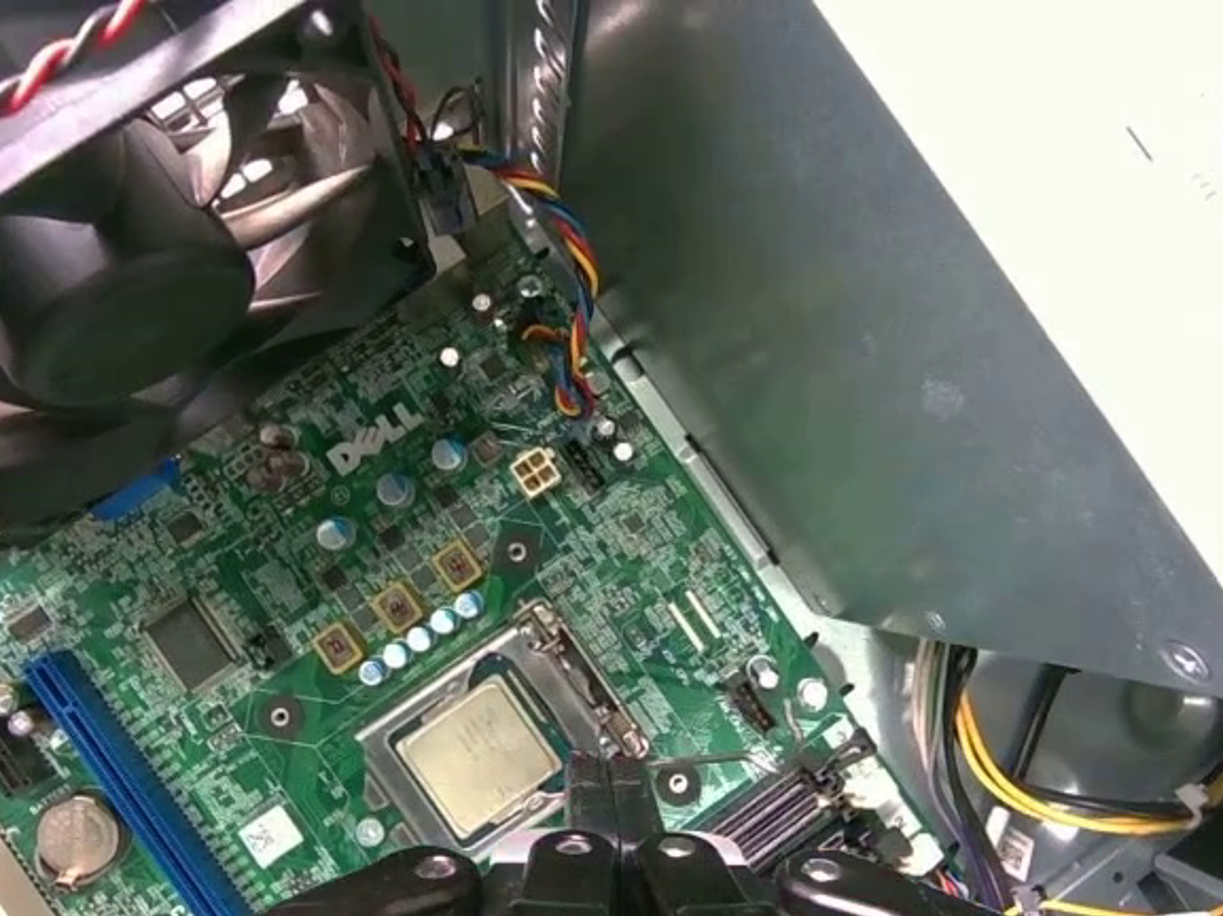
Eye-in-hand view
Judging by depth from the camera, is the circuit board at column 259, row 620 farther or closer than the fan?
Answer: Farther.
Image question: is the circuit board at column 259, row 620 up or down from the fan?
Answer: Down.
Along the camera's depth axis, is the fan farther or closer than the chip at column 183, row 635?
Answer: Closer.
